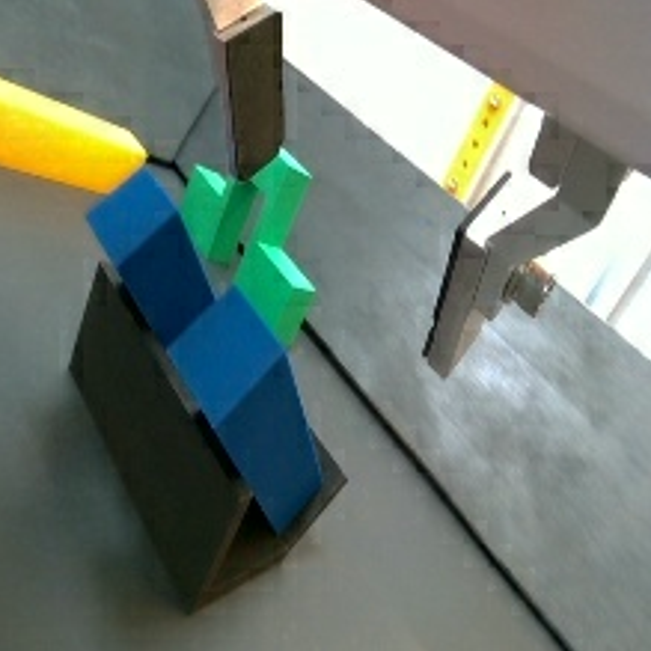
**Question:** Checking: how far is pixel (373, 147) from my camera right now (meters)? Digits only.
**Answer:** 0.536

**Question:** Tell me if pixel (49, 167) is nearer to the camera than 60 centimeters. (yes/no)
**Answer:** yes

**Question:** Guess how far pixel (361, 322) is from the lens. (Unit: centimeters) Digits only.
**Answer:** 43.4

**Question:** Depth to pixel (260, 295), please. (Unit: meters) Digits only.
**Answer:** 0.385

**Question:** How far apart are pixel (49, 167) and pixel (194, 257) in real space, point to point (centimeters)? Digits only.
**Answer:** 23.3

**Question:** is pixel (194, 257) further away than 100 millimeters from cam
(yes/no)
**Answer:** yes

